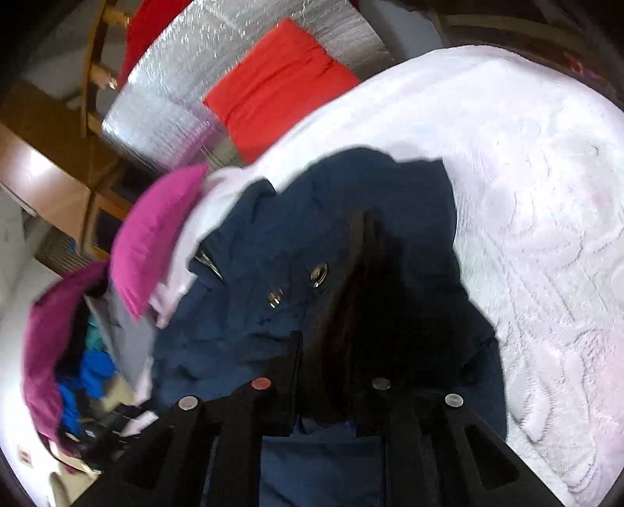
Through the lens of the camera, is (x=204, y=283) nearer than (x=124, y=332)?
Yes

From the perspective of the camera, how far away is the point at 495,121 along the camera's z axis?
0.15 meters

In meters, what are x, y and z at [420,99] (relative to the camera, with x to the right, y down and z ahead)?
(0.144, -0.242, 0.243)

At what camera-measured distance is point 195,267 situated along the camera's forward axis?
1.037 feet

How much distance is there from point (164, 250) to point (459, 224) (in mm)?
570

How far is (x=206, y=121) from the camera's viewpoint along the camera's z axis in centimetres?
67.9

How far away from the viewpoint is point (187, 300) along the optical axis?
0.36m

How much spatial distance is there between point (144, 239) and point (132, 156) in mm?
615

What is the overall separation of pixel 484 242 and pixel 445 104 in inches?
8.19

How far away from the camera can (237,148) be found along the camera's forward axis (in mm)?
605

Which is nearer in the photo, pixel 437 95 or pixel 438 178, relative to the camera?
pixel 438 178

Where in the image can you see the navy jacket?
(273, 273)

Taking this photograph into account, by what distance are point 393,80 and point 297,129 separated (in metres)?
0.23

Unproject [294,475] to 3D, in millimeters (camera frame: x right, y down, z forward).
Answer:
(-16, 144, 125)

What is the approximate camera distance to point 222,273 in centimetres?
29.3

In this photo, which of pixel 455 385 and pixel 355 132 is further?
pixel 355 132

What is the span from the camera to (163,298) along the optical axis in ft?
1.91

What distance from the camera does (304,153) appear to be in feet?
1.20
